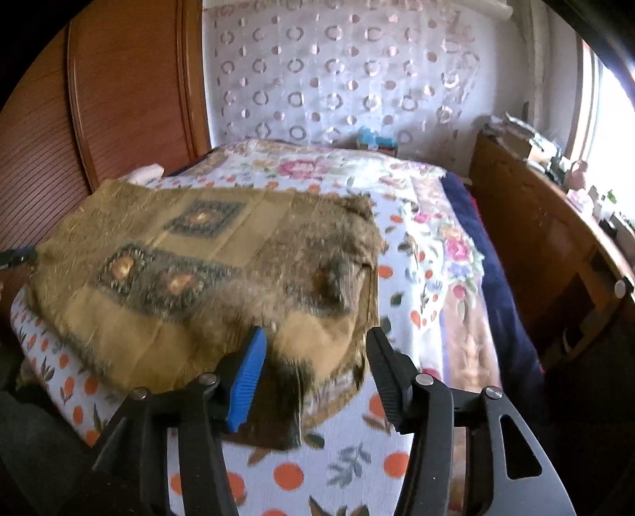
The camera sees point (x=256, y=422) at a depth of 13.9 centimetres.
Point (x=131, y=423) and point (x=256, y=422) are 10.7 centimetres apart.
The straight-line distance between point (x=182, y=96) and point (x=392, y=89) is 144.6 centimetres.
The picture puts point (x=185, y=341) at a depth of 19.9 centimetres.
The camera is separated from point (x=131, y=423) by 4.8 centimetres.
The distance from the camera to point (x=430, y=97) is 136.1 centimetres.
